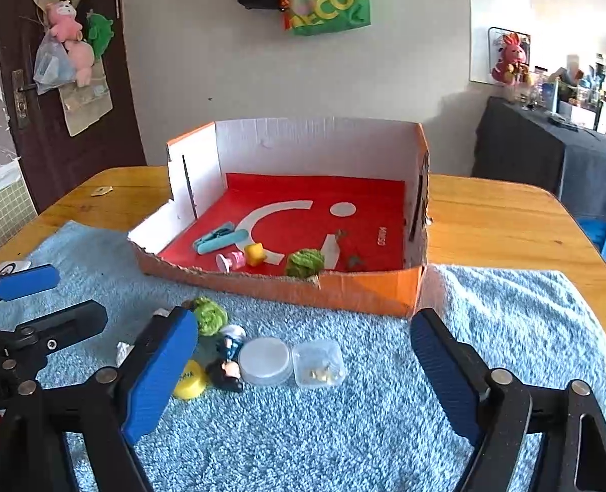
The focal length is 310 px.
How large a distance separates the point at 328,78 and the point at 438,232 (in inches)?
43.84

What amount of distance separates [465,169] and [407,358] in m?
1.378

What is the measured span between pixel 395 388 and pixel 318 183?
11.39 inches

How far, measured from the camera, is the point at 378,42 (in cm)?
105.9

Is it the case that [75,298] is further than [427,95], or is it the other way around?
[427,95]

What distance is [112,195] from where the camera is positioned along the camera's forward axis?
0.505 m

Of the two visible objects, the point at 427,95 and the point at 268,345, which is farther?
the point at 427,95

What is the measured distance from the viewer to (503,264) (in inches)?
11.28

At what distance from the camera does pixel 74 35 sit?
0.826 m

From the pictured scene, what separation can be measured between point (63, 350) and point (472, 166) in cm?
156.6

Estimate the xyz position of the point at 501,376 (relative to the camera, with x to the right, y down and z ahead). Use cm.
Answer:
(5.3, 3.5, 6.5)

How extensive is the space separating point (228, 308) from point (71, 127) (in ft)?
4.664

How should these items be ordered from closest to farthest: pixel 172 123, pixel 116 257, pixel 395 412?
pixel 395 412 < pixel 116 257 < pixel 172 123

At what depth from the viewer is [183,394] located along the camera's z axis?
7.39 inches

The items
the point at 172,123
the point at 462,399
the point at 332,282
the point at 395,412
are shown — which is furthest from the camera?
the point at 172,123

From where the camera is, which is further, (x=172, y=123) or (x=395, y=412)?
(x=172, y=123)

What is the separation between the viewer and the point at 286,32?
43.38 inches

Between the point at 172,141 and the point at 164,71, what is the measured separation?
1.374 meters

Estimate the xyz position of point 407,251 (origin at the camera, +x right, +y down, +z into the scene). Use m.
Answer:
(0.109, 0.006, 0.312)

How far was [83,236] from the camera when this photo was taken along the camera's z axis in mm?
377

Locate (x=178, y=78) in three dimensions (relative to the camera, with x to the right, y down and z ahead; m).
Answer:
(-0.633, -0.843, 1.319)

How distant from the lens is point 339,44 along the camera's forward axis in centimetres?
110.0

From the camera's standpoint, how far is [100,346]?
8.91 inches
